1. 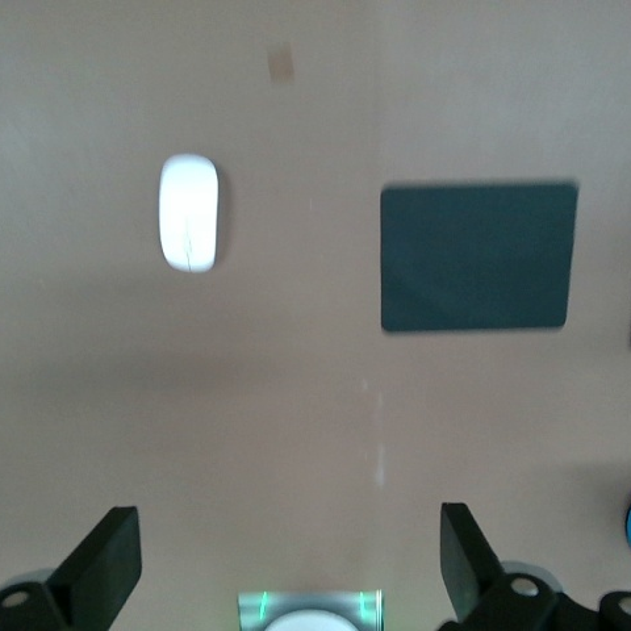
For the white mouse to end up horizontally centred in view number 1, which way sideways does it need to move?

Right

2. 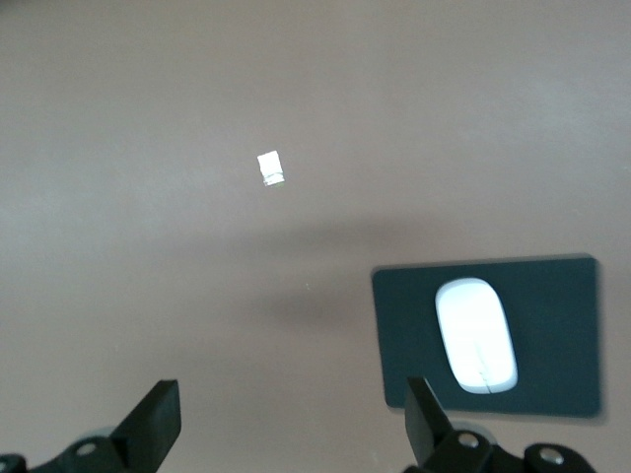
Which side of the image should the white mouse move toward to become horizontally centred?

Left

